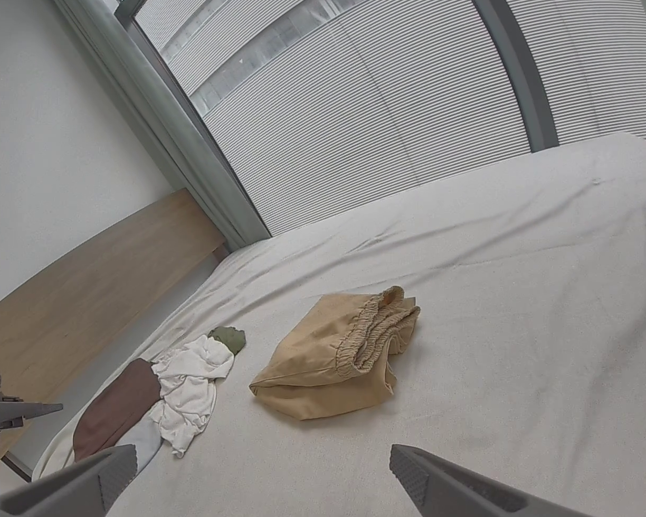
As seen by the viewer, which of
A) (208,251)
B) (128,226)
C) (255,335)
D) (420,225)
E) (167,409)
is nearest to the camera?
(167,409)

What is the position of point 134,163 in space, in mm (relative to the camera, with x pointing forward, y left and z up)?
(1248, 979, 558)

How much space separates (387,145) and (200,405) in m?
1.189

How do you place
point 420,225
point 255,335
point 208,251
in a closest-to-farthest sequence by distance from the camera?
1. point 255,335
2. point 420,225
3. point 208,251

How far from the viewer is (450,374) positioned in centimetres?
31.3

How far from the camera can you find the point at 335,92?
1141 mm

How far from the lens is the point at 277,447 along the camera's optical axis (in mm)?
310

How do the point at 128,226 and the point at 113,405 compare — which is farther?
the point at 128,226

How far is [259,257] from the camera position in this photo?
1.177 m

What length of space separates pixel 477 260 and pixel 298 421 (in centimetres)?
41.9

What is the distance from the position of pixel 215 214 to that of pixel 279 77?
0.762 meters

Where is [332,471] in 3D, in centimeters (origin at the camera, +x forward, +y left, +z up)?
(25.3, -2.2, -23.6)

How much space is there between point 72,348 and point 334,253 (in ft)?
3.224

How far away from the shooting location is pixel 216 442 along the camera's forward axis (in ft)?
1.153

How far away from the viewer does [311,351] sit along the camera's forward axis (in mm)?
349

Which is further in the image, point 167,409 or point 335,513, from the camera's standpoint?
point 167,409

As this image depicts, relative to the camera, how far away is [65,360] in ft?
2.108

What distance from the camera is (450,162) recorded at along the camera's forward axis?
3.742ft

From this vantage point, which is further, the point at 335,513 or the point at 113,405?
the point at 113,405

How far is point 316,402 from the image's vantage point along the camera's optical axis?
0.333 meters

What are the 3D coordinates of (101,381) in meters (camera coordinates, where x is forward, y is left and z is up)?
(0.746, 0.830, -0.441)

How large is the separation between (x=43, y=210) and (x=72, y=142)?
1.377 feet

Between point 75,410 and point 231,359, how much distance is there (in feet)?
2.433
